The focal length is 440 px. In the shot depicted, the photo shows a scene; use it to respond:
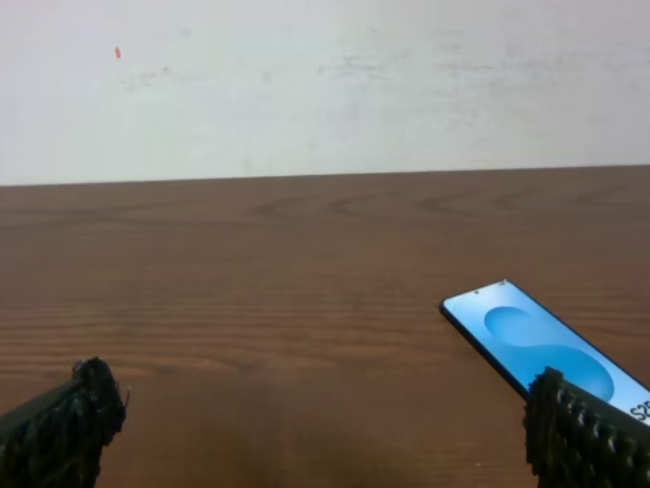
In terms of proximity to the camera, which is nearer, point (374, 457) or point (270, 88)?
point (374, 457)

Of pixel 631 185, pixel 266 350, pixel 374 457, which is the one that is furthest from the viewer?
pixel 631 185

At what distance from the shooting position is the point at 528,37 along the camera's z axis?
0.53 metres

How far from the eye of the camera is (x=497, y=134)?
592 mm

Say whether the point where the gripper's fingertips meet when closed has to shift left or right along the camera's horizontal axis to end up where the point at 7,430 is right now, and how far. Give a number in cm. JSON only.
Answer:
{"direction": "left", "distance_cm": 4.9}

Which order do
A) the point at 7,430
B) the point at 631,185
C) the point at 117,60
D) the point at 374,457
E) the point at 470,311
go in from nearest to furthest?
the point at 7,430 < the point at 374,457 < the point at 470,311 < the point at 117,60 < the point at 631,185

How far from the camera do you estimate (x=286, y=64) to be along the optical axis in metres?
0.53

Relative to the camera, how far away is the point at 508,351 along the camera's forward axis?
12.55 inches

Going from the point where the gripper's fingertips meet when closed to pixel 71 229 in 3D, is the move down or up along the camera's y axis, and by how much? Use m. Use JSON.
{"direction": "up", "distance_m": 0.050}

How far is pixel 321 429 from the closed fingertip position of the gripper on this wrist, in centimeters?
19.7

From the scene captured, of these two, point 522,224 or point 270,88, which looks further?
point 270,88

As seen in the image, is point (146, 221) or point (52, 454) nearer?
point (52, 454)

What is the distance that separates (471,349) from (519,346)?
0.110ft

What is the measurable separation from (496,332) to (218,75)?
0.42m

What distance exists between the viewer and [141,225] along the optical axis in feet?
1.63

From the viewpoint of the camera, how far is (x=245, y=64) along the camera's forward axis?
0.53 meters

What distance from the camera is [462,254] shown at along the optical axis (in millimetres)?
440

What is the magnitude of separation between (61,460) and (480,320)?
1.039 ft

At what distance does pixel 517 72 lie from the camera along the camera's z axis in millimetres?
553

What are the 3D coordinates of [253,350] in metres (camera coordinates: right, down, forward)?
(-0.054, 0.080, 0.331)

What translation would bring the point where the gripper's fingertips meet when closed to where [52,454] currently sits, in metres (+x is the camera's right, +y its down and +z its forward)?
(-0.048, 0.005, -0.016)

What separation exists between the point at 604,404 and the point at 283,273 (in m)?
0.35

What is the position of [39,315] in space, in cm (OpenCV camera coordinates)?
(-24.0, 6.0, 36.6)

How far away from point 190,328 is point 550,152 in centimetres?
53.1

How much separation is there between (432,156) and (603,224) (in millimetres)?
221

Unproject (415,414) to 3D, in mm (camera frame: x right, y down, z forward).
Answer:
(58, 109, 283)

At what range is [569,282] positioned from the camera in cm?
39.7
